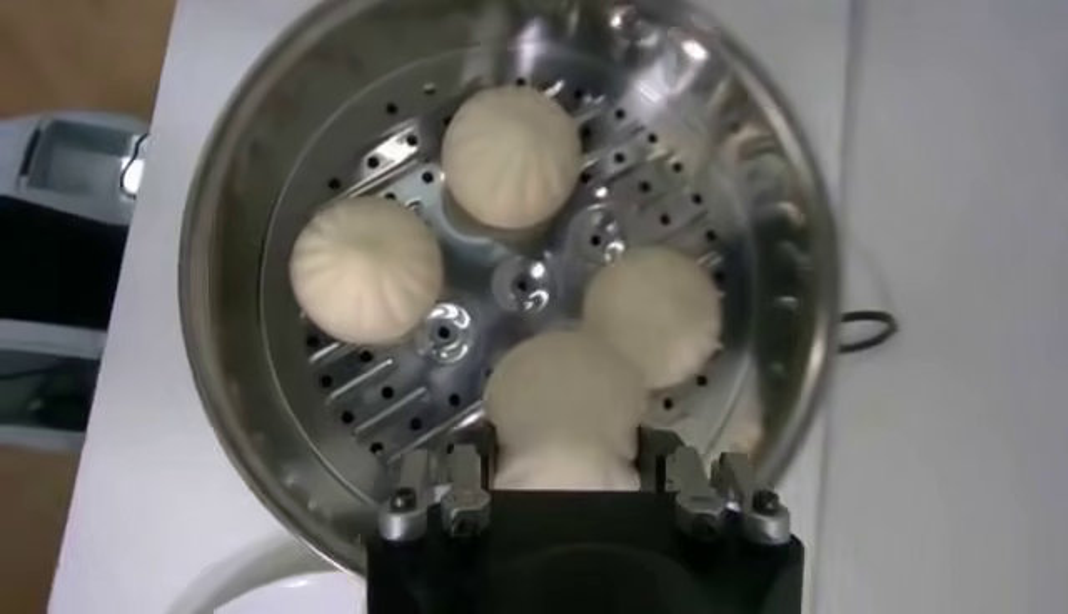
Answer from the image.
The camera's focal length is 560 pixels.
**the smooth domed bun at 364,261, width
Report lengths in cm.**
Approximately 7.0 centimetres.

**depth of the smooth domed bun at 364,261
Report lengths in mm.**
About 260 millimetres.

